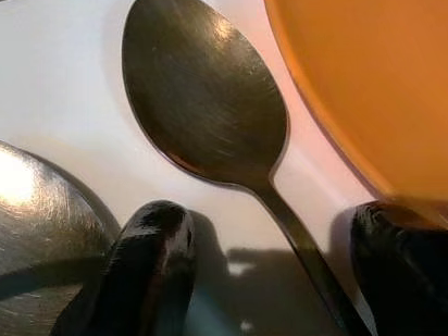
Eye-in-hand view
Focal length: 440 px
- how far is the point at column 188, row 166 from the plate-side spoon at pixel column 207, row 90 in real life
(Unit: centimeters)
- 2.4cm
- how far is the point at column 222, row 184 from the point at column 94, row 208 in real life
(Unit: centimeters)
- 3.2cm
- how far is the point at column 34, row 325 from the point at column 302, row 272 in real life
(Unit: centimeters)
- 6.0cm
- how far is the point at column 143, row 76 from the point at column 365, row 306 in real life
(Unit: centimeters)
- 8.5cm
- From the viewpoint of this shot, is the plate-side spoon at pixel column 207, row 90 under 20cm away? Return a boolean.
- true
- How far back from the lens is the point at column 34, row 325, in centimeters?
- 9.2cm
